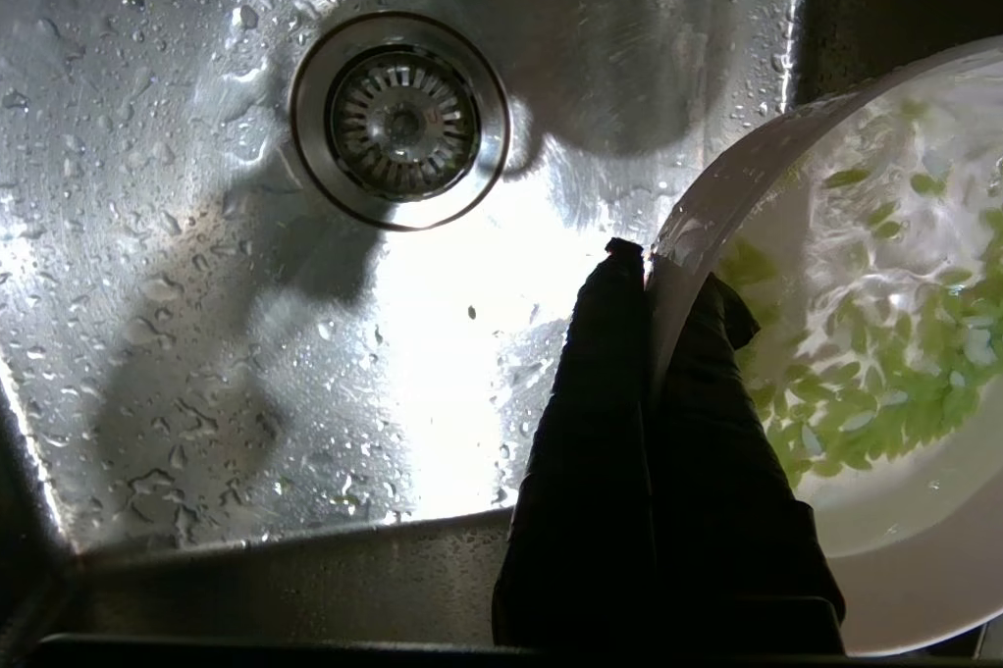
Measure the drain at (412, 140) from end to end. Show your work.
True size ≈ 11.7 cm
Edge pixels: (335, 29), (463, 213)
Apparent size = sqrt((463 - 335)^2 + (213 - 29)^2) = 224 px
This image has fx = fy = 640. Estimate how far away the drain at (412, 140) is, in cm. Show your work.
Depth = focal length * true size / apparent size = 640 * 11.7 / 224 = 33.4 cm
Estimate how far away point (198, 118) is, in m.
0.33
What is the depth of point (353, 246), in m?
0.37
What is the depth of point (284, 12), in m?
0.32
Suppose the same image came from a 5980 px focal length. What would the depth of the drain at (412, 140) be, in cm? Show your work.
Depth = focal length * true size / apparent size = 5980 * 11.7 / 224 = 312.3 cm
